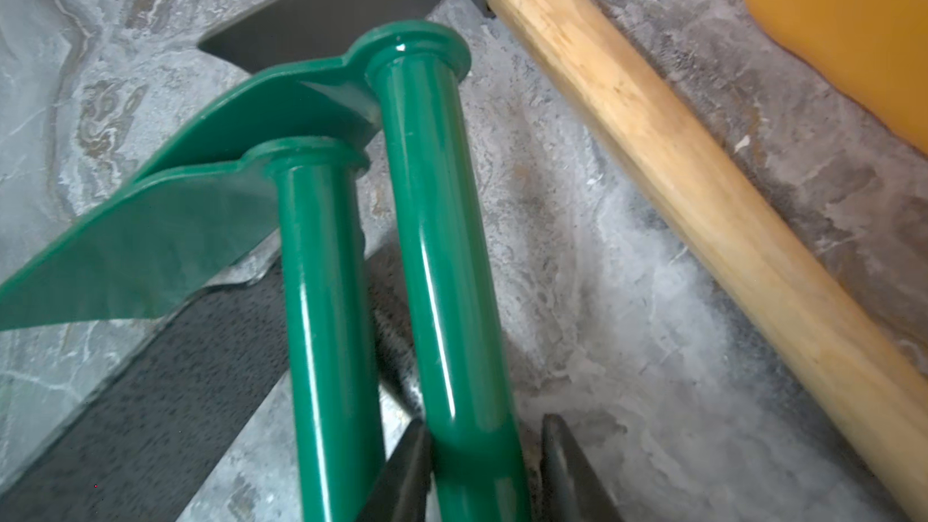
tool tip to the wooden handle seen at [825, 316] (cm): 9.3
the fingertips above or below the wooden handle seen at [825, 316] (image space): below
